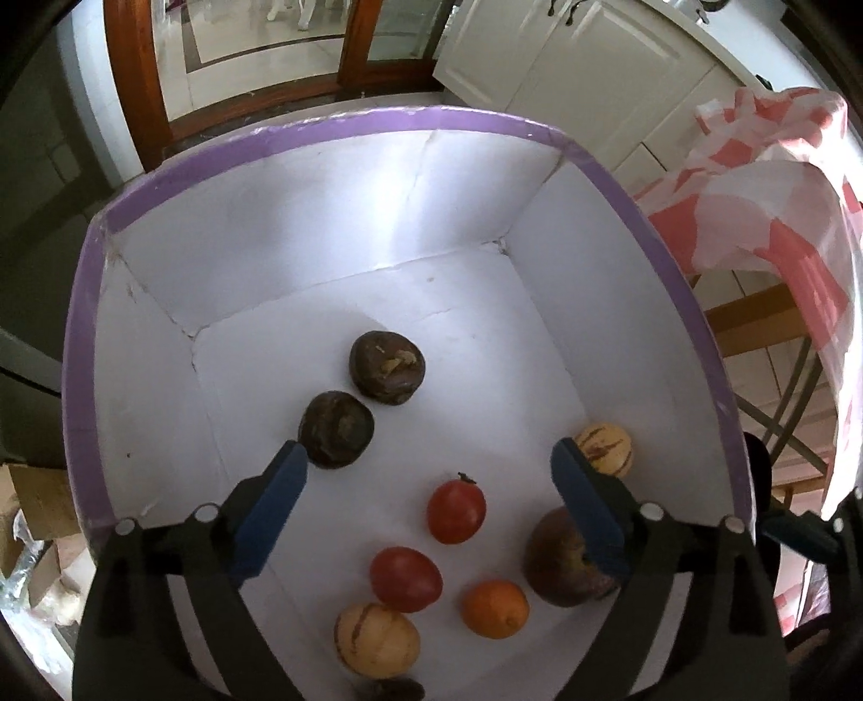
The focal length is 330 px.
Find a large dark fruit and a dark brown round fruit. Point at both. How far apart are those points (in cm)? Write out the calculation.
Large dark fruit: pixel (337, 427), depth ≈ 15.3 cm
Dark brown round fruit: pixel (388, 368), depth ≈ 17.3 cm
Gap across the image ≈ 3.6 cm
Depth gap = 17.3 - 15.3 = 2.0 cm
Total distance = sqrt(gap across the image^2 + depth gap^2) = sqrt(3.6^2 + 2.0^2) = 4.1 cm
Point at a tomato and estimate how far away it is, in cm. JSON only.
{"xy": [405, 580], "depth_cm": 13.3}
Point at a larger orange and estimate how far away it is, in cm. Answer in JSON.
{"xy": [495, 609], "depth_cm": 13.8}
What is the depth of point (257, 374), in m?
0.17
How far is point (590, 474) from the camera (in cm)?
8.3
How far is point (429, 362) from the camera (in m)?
0.20
